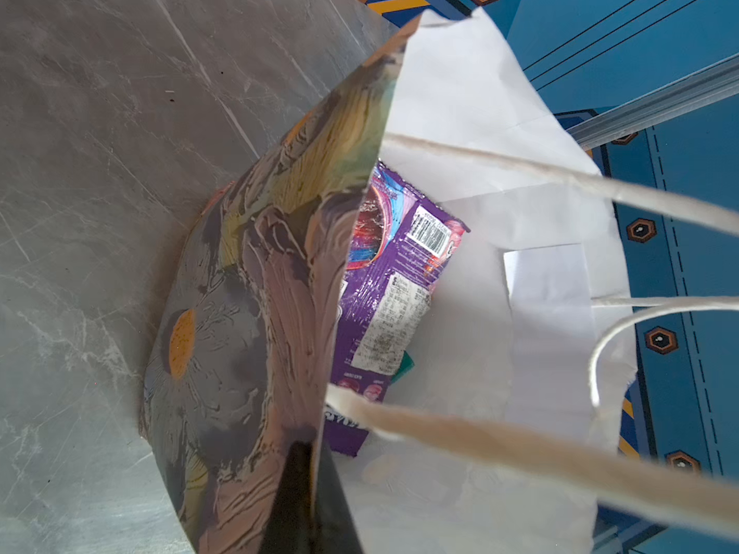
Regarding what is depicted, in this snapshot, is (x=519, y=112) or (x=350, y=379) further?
(x=350, y=379)

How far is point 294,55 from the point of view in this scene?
1.350ft

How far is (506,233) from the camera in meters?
0.236

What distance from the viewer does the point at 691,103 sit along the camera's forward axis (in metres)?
0.726

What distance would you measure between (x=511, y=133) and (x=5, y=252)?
13.22 inches

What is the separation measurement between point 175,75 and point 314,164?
12.35 inches

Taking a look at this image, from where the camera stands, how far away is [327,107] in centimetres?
10.8

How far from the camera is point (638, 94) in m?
0.753

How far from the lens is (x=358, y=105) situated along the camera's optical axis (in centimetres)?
9.5

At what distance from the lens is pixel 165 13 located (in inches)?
12.29

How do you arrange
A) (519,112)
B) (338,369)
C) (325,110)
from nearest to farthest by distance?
(325,110) < (519,112) < (338,369)

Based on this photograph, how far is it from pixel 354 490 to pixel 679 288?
76.6cm

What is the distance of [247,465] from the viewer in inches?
3.97

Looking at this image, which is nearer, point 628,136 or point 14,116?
point 14,116

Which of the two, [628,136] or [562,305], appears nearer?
[562,305]

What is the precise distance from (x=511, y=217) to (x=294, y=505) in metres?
0.201

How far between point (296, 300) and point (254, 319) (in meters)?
0.029

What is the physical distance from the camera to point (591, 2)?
1.806 feet

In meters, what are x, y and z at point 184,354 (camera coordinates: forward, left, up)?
(0.178, 0.101, -0.039)

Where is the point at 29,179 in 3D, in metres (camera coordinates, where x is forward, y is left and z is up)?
(0.229, 0.263, 0.070)

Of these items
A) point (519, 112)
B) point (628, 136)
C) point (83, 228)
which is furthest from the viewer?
point (628, 136)

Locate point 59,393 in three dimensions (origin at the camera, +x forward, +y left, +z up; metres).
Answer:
(0.229, 0.231, -0.082)

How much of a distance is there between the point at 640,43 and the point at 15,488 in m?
0.931
